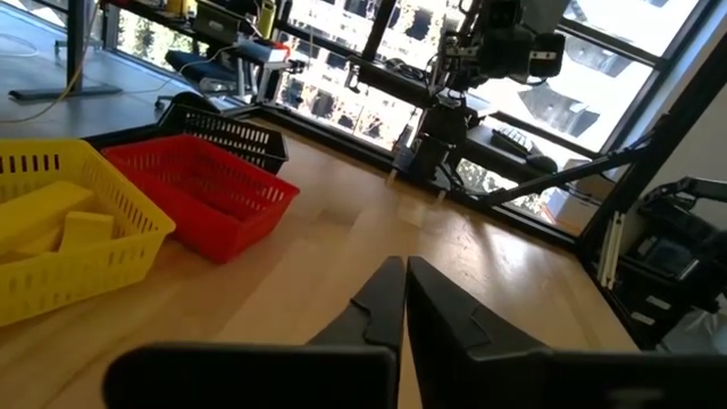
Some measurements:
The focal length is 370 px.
Query: How far into the scene is the spot at pixel column 277, row 47, counting from the camera? [m] Return JSON.
Result: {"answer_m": 2.12}
Query: Depth reading at the spot at pixel column 48, row 85? [m] Return JSON.
Result: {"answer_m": 2.61}
Query: distance from camera to the spot at pixel column 178, row 372? [m] Return JSON.
Result: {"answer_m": 0.04}
Query: Could you estimate how far the spot at pixel column 151, row 48 is from the camera? [m] Return JSON.
Result: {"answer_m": 3.44}
Query: dist the spot at pixel column 703, row 251 to the spot at pixel column 178, row 372? [m] Return JSON.
Result: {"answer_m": 1.02}
